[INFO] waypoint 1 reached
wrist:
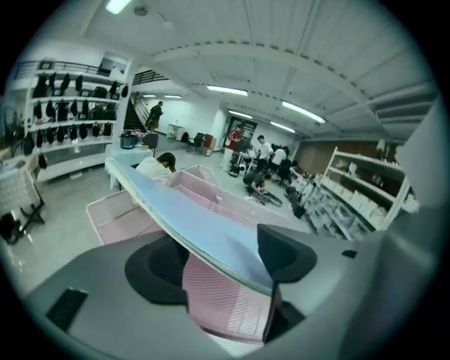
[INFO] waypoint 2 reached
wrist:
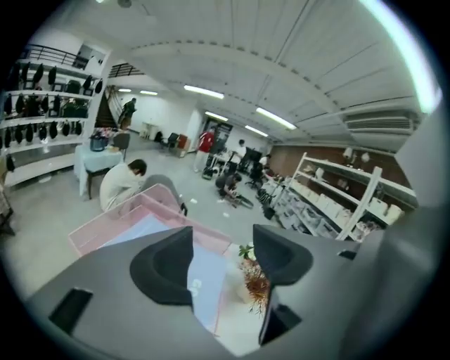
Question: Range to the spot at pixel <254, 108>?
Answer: ~330 cm

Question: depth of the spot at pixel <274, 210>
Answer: ~258 cm

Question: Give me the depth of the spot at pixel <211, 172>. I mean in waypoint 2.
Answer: ~345 cm

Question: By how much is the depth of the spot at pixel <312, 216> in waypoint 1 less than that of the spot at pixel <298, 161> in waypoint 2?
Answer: 169 cm

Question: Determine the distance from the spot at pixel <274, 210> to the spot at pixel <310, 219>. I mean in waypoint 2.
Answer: ~100 cm

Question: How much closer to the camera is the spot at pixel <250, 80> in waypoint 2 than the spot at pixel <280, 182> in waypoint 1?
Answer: 246 cm

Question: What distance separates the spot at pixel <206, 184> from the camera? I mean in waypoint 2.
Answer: ~323 cm

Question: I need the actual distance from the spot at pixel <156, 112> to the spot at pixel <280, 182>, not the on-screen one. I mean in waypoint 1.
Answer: ~587 cm

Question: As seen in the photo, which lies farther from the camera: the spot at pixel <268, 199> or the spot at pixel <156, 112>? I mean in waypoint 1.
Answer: the spot at pixel <156, 112>

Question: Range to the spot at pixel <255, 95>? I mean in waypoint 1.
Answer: ~309 cm

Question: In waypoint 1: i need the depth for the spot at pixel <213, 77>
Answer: ~256 cm

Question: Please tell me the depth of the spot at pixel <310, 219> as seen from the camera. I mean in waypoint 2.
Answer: ~164 cm

